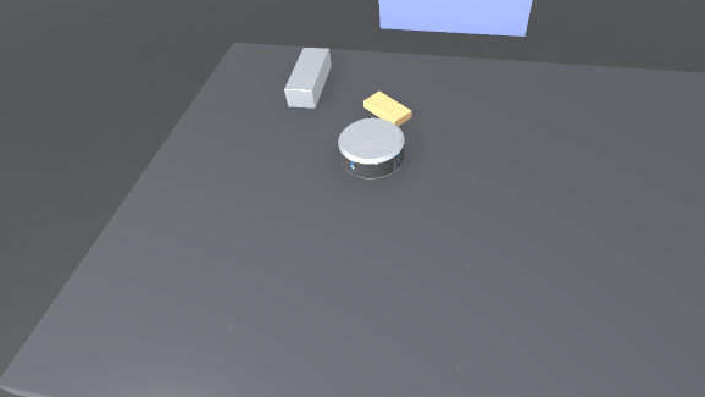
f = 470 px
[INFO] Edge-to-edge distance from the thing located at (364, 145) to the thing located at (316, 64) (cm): 10
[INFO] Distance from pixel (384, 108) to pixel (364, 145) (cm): 11
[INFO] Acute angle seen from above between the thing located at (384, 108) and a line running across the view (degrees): 49
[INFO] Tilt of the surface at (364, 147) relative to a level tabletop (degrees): 0
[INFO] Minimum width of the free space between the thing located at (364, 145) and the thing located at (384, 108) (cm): 2
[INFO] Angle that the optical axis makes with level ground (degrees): 49
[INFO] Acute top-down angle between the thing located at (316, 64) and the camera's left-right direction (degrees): 79
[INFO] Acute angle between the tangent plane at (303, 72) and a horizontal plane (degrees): 0
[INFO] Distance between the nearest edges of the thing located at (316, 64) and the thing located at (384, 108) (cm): 7
